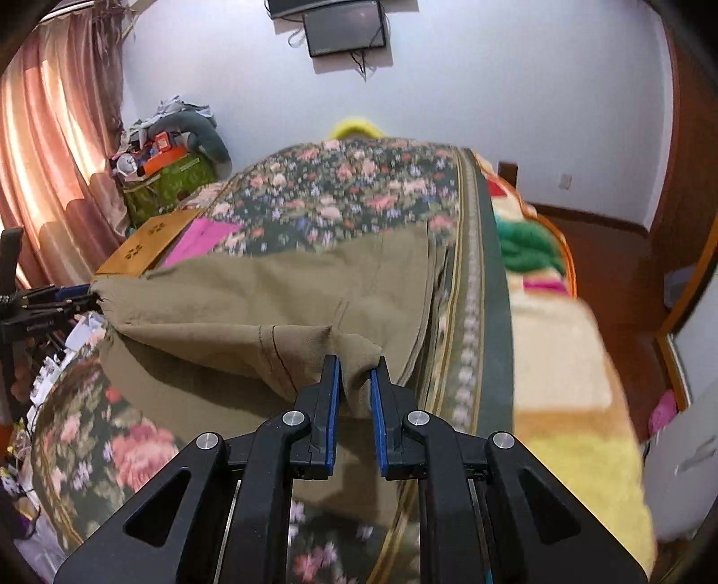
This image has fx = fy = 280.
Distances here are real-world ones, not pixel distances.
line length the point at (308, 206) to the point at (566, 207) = 173 cm
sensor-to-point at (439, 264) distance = 31 cm
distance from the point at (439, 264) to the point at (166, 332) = 28 cm
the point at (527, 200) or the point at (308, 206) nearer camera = the point at (308, 206)
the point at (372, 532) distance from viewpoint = 11 cm
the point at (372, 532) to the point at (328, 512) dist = 3 cm
